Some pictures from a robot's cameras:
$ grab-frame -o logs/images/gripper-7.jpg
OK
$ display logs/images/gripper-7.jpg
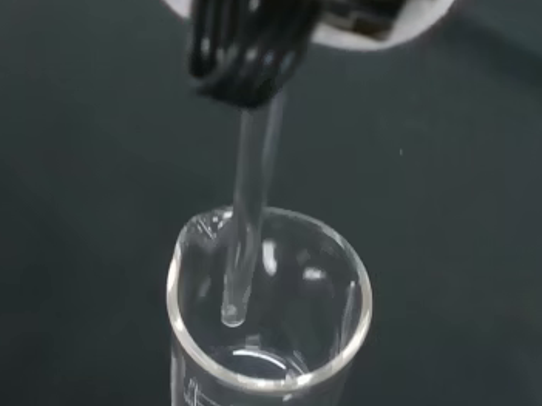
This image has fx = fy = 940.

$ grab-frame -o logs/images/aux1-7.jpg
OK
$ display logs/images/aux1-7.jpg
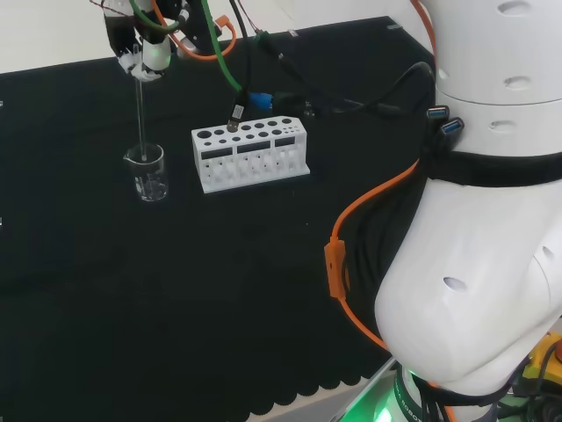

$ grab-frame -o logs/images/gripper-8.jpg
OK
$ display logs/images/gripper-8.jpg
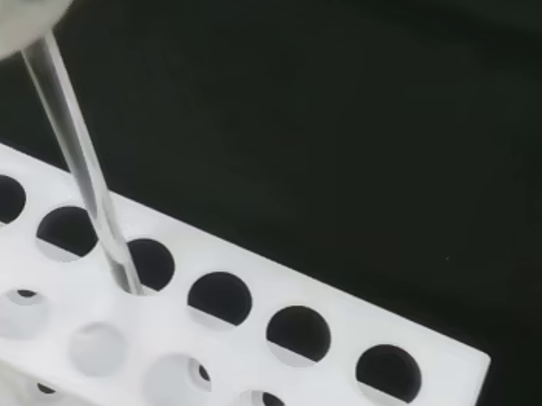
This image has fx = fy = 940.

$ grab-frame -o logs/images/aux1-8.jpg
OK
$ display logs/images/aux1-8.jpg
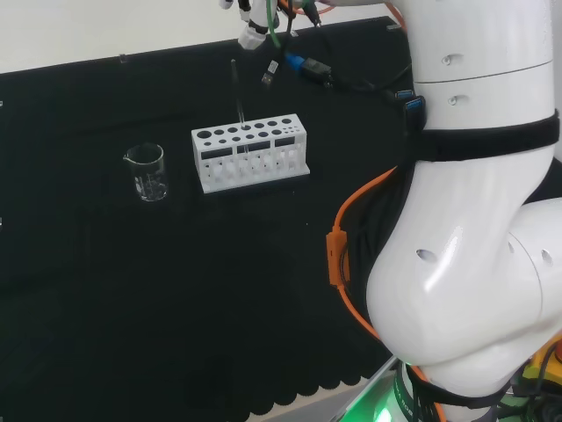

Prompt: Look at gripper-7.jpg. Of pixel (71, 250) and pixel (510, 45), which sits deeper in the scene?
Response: Pixel (510, 45)

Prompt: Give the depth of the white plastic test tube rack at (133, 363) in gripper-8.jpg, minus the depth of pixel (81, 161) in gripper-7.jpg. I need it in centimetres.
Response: -15.4 centimeters

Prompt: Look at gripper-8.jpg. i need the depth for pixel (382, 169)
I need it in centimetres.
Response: 44.6 centimeters

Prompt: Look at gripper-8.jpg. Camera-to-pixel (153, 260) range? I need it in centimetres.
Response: 41.5 centimeters

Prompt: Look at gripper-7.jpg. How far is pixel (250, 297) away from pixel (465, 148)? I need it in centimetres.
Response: 16.9 centimeters

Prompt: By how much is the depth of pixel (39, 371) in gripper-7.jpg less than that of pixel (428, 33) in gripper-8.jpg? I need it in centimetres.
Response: 8.9 centimeters

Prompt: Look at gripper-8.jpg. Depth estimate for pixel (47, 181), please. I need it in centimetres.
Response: 32.9 centimeters

